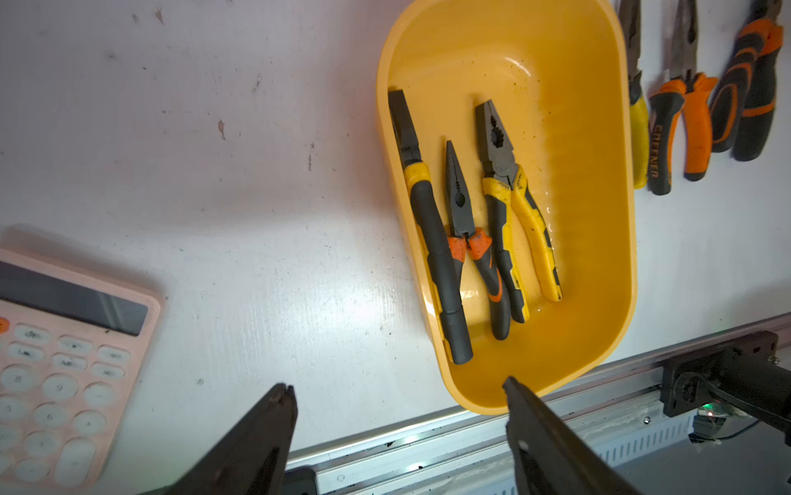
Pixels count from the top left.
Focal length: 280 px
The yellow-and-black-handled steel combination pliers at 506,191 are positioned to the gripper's right.
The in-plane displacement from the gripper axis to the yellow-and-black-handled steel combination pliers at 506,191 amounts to 87 mm to the right and 24 mm up.
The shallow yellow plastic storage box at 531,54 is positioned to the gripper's right.
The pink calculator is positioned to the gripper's left.
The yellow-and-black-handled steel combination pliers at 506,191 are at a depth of 216 mm.
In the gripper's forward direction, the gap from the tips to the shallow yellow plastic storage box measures 185 mm.
